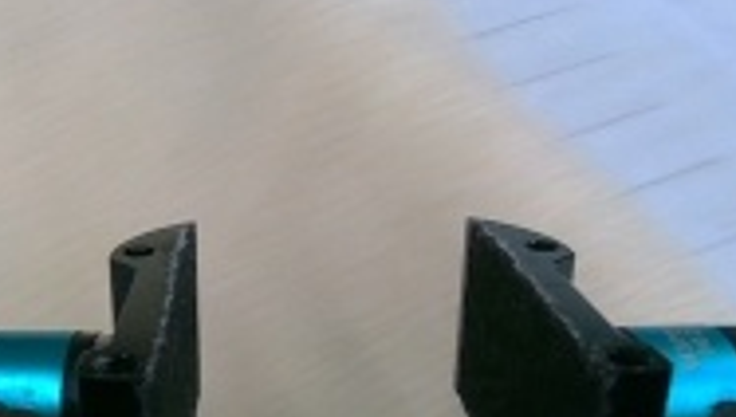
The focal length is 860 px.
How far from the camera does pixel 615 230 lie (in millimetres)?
190

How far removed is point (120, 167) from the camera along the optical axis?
188 mm

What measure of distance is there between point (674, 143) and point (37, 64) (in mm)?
153

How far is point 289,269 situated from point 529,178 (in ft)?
0.19

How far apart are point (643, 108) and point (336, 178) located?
3.04 inches

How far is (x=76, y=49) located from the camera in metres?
0.21

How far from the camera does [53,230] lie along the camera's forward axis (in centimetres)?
17.5

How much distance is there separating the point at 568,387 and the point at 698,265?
4.55 inches

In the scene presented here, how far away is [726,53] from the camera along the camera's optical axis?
0.760 feet

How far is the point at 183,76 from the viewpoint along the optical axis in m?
0.21

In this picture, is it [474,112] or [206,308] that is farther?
[474,112]

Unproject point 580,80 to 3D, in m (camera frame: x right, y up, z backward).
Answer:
(0.050, 0.031, -0.220)

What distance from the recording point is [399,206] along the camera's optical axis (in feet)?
0.62

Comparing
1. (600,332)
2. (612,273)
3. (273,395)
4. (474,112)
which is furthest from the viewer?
(474,112)

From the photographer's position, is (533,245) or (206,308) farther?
(206,308)

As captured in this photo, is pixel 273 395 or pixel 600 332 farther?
pixel 273 395

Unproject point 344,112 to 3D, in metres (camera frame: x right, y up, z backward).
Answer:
(-0.006, 0.023, -0.206)

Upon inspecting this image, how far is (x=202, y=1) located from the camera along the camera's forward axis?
0.23 m

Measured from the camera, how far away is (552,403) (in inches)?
3.34

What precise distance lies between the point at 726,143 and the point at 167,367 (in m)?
0.17

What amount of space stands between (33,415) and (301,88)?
5.92 inches

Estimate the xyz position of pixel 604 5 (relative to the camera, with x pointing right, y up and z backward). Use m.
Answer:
(0.061, 0.053, -0.240)

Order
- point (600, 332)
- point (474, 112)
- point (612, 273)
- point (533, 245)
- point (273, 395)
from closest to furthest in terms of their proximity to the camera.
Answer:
point (600, 332) → point (533, 245) → point (273, 395) → point (612, 273) → point (474, 112)
